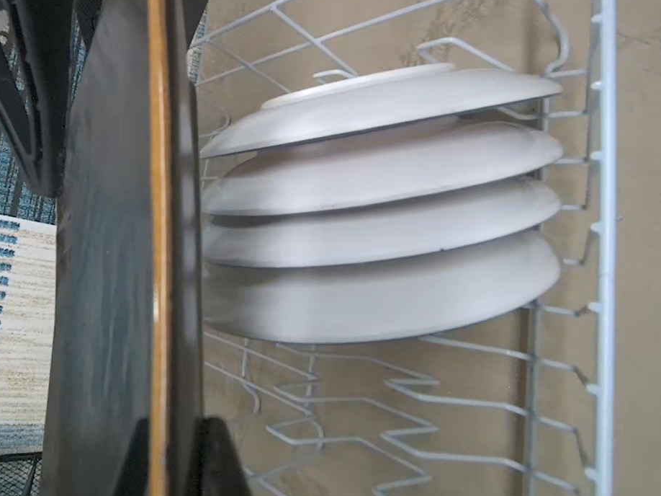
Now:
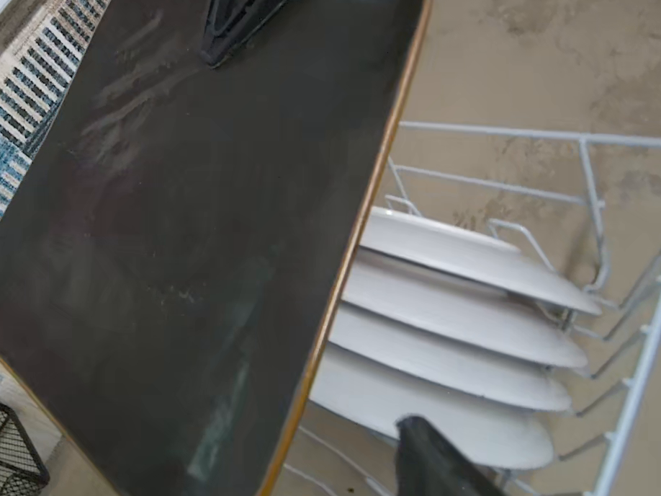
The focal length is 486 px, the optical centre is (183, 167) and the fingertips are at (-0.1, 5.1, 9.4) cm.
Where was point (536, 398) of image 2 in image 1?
[522, 217]
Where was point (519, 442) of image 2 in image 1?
[525, 270]
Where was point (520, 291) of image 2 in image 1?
[467, 108]
